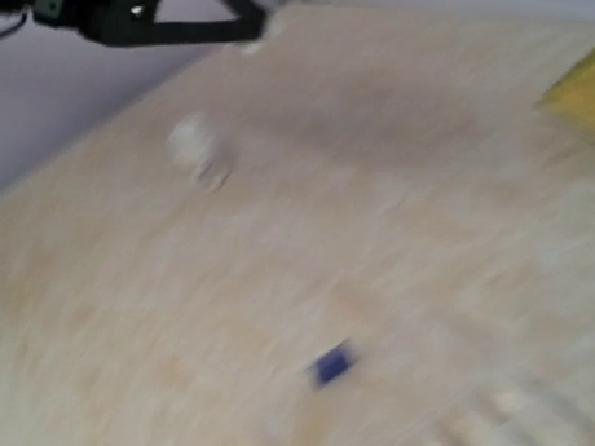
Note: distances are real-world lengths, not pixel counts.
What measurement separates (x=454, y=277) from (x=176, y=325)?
19.2 cm

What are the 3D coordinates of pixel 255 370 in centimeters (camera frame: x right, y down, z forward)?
(-2.6, 9.0, 39.7)

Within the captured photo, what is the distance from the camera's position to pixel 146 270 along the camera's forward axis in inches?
20.32

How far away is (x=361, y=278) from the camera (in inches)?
16.97

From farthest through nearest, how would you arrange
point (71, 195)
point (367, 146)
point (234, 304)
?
point (71, 195), point (367, 146), point (234, 304)

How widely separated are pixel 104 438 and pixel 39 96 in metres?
0.53

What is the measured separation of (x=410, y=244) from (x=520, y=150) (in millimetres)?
122

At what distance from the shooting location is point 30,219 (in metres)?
0.66

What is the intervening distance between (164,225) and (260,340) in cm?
18.6

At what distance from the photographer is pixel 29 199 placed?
698 mm

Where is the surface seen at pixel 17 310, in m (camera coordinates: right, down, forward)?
(-0.238, 0.075, 0.532)

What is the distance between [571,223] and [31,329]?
1.346ft

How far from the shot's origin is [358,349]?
0.38 m

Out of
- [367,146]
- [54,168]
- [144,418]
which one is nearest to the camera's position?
[144,418]

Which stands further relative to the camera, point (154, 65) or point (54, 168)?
point (154, 65)

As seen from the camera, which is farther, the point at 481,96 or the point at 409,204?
the point at 481,96

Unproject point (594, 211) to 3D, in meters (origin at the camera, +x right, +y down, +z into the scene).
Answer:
(0.192, -0.008, 0.407)

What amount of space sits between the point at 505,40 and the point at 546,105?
0.19 meters

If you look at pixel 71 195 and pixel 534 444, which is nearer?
pixel 534 444

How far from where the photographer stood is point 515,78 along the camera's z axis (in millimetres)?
566

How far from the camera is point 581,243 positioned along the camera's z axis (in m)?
0.39

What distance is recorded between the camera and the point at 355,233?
1.541ft

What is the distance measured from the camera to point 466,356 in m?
0.35
